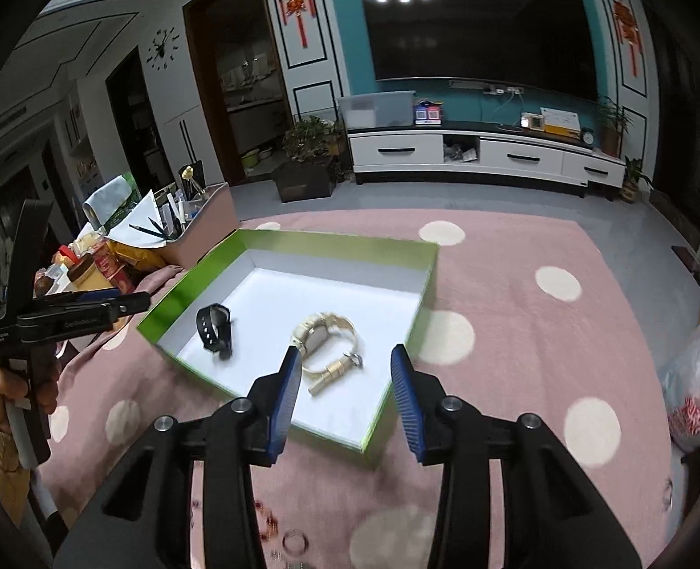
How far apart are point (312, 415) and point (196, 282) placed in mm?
221

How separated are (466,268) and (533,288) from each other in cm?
9.3

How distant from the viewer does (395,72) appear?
4.657 feet

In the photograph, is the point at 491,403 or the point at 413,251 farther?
the point at 413,251

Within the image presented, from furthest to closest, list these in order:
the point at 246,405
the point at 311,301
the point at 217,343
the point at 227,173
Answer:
the point at 227,173 → the point at 311,301 → the point at 217,343 → the point at 246,405

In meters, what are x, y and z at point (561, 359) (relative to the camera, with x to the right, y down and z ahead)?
(0.211, 0.075, 0.206)

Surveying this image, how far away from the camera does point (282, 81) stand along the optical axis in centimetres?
164.8

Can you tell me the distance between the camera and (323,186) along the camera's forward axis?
5.564 feet

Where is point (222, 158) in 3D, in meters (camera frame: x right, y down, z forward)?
(-1.258, -1.248, 2.304)

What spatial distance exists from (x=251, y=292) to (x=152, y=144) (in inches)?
167.95

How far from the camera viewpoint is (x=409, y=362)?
0.11 metres

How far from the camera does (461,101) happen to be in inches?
58.27

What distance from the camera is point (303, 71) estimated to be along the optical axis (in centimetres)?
156.3

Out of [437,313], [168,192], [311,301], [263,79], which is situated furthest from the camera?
[263,79]

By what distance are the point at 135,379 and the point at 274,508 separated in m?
0.26

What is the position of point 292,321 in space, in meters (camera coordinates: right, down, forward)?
(-0.066, 0.043, 0.311)

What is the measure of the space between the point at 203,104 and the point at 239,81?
5.864 ft

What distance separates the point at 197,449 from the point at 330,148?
201.3cm

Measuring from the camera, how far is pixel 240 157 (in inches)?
100.66

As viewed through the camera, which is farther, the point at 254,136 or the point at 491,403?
the point at 254,136

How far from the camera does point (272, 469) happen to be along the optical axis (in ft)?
0.60

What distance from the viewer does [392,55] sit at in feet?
4.40

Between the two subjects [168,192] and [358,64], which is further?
[358,64]
